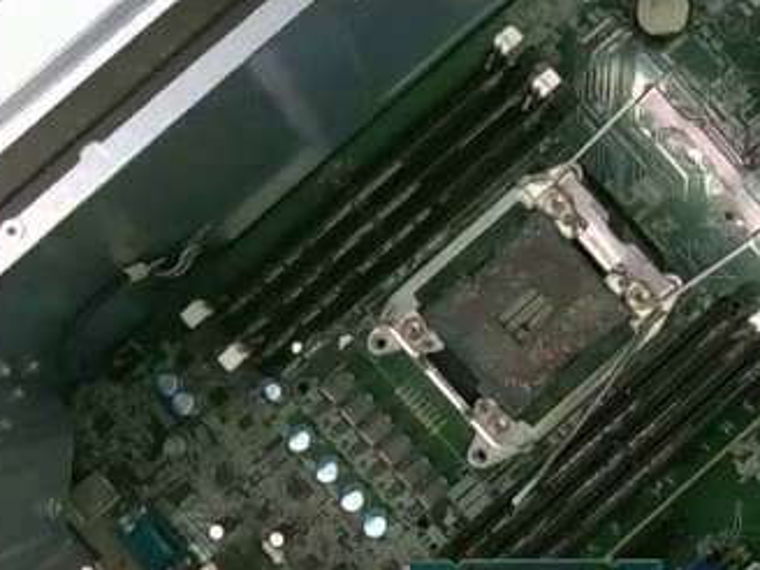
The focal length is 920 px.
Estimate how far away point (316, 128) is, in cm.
30.9
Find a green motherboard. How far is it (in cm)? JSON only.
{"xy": [605, 302], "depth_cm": 33.8}
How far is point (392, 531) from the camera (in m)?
0.34
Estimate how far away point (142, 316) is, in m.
0.33
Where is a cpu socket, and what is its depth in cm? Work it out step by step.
Location: (517, 318)
Edges: (441, 390), (617, 232)
Apparent size = √((617 - 441)² + (390 - 232)²) = 237 px
Actual size ≈ 8.6 cm
Depth = focal length · actual size / apparent size = 920 · 8.6 / 237 = 33.4 cm
